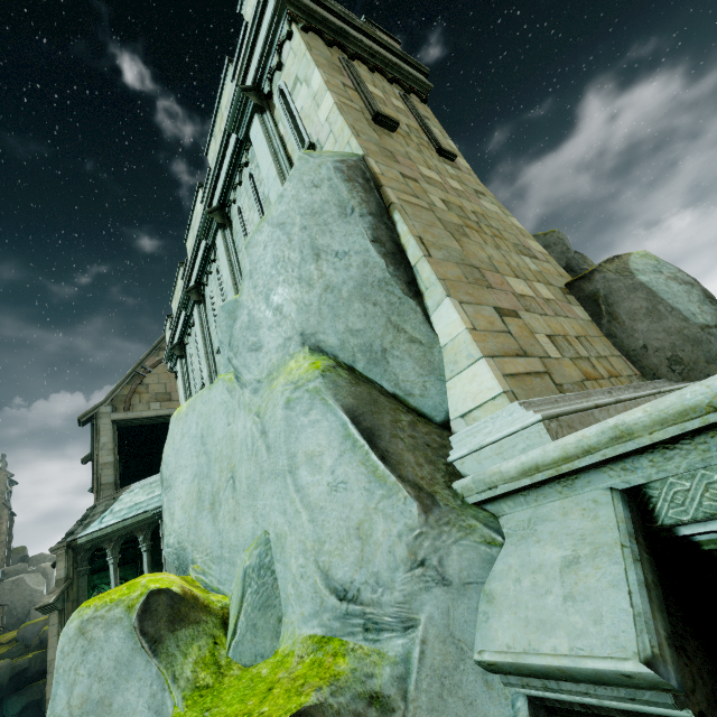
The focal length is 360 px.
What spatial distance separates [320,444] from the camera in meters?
2.88

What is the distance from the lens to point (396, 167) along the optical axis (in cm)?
512

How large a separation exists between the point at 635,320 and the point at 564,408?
3748 millimetres

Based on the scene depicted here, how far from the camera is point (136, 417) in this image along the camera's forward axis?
1775 cm

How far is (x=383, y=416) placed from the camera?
3.00 meters

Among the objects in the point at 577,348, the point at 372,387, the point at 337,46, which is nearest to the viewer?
the point at 372,387

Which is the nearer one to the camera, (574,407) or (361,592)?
(361,592)

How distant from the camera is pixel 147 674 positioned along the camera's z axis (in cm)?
251

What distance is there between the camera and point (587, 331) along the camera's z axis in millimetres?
4895

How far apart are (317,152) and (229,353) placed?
275 centimetres

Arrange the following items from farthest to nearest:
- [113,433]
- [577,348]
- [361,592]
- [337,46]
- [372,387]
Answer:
[113,433]
[337,46]
[577,348]
[372,387]
[361,592]

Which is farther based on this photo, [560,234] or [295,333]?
[560,234]

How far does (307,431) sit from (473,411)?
142cm

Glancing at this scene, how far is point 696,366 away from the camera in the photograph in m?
4.95

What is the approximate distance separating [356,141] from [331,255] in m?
2.15

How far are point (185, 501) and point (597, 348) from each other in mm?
5503

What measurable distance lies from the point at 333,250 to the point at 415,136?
431 cm

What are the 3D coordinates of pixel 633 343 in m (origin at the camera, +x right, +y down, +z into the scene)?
(3.89, -0.21, 5.07)

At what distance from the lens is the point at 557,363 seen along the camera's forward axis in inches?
147

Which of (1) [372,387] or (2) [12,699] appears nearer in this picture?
(1) [372,387]

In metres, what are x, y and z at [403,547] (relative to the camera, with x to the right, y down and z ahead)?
(0.29, 1.21, 2.30)

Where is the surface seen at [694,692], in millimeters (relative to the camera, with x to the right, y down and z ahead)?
(1307, 1303, 1396)

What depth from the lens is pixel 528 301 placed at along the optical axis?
4.43m
